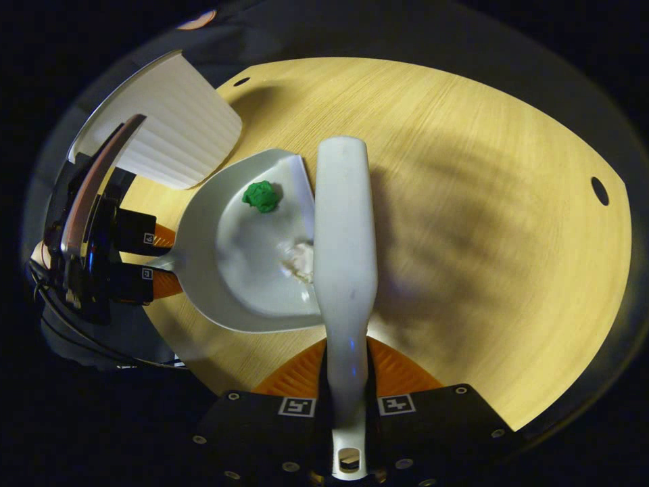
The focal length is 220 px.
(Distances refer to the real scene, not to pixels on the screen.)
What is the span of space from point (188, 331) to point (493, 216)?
0.391 meters

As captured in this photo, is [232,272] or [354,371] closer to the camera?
[354,371]

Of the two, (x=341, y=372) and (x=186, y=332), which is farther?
(x=186, y=332)

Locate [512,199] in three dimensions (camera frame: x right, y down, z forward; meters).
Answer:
(0.182, -0.052, 0.148)

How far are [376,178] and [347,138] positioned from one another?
82mm

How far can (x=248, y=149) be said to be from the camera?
25.0 centimetres

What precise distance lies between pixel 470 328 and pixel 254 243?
0.231 metres

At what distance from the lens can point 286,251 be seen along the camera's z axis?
0.671ft

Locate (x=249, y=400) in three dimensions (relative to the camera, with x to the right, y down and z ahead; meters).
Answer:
(-0.033, 0.074, 0.063)

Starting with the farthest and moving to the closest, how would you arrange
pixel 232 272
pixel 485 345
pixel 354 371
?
1. pixel 232 272
2. pixel 485 345
3. pixel 354 371

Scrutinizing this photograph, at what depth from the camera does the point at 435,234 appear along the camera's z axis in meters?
0.170

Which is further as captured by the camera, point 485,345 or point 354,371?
point 485,345

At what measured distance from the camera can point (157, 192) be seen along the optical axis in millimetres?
301

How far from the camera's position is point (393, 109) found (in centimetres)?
20.2

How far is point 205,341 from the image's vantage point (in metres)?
0.220

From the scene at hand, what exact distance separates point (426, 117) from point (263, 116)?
22.7cm

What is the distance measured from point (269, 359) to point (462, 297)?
20.0cm

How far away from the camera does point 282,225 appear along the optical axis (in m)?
0.211

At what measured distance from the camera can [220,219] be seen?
235 millimetres

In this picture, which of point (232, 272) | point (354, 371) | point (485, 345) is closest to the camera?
point (354, 371)

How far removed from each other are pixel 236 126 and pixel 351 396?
14.00 inches

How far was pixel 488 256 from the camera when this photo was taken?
0.151m

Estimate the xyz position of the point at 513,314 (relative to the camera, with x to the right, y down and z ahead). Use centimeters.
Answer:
(17.2, 7.4, 13.0)
